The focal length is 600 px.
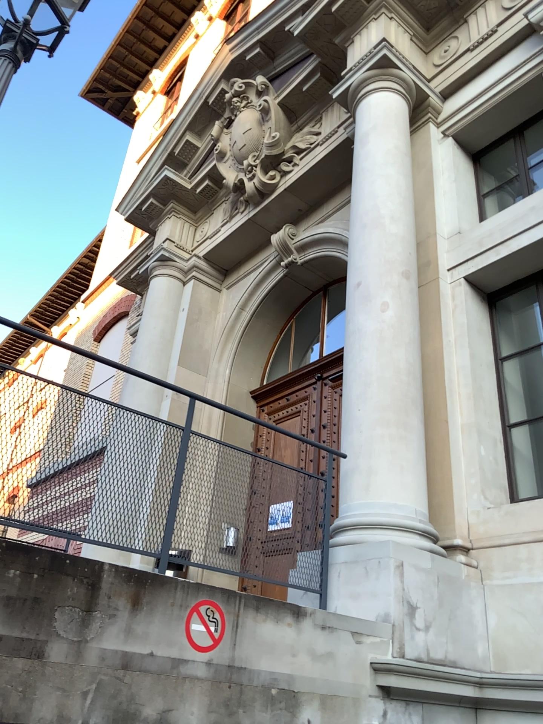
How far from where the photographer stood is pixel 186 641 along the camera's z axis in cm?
239

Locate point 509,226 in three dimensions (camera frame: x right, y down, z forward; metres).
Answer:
(1.80, -0.97, 4.50)

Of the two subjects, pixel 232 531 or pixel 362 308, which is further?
pixel 362 308

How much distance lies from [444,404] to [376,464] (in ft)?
3.14

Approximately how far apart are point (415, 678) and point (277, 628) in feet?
2.86

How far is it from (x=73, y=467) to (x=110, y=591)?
702 millimetres

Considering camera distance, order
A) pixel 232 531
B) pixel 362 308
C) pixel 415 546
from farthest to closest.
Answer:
pixel 362 308, pixel 415 546, pixel 232 531

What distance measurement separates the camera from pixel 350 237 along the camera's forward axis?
16.2 ft

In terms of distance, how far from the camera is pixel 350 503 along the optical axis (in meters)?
3.84

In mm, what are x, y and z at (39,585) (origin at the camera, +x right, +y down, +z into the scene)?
(-815, 815, 2109)

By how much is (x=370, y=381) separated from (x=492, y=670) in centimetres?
188

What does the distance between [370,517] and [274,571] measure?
2.46ft

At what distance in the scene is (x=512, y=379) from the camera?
15.6 ft

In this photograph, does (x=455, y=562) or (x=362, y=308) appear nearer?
(x=455, y=562)

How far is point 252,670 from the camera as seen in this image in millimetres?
2539

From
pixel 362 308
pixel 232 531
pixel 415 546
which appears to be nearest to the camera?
pixel 232 531

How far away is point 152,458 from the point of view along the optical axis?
9.96 ft

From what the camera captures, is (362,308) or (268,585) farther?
(362,308)

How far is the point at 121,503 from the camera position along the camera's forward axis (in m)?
2.86

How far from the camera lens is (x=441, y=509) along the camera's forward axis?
13.4ft

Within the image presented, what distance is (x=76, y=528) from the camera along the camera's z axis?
267 centimetres

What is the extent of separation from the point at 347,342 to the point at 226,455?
5.11 feet

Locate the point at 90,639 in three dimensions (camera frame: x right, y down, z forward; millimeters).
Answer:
(-650, 1028, 2158)
